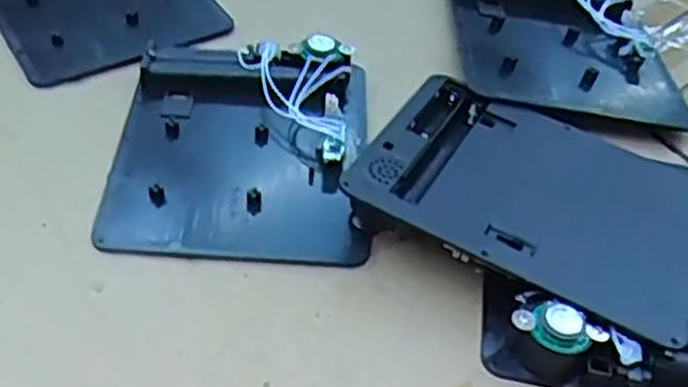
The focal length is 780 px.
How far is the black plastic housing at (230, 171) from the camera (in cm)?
34.3
